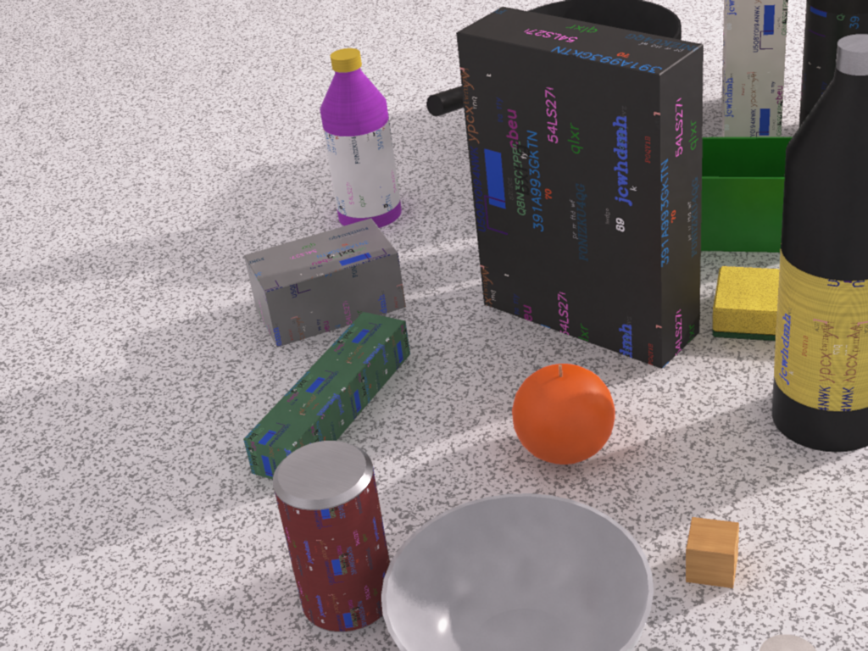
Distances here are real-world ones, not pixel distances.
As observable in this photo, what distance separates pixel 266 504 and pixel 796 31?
39.91 inches

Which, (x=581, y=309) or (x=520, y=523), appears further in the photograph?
(x=581, y=309)

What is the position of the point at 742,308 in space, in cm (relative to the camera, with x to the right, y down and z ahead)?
(26.3, -1.4, 108.0)

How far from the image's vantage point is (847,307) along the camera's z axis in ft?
2.921

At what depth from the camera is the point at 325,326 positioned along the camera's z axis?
1.170 meters

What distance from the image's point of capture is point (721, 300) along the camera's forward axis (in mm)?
1094

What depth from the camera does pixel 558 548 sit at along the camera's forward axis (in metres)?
0.870

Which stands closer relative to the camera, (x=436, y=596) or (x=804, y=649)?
(x=804, y=649)

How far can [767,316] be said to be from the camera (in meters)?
1.075

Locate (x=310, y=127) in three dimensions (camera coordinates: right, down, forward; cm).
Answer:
(-15.0, -24.1, 154.4)

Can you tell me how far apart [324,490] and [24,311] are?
1.900 feet

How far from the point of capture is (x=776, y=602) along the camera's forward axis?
850mm

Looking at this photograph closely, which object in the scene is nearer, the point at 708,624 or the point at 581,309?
the point at 708,624

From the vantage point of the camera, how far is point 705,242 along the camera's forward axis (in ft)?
3.980

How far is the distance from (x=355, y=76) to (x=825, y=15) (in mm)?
476

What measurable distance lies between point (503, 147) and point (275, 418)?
0.964 feet

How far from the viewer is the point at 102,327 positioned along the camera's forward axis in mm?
1222
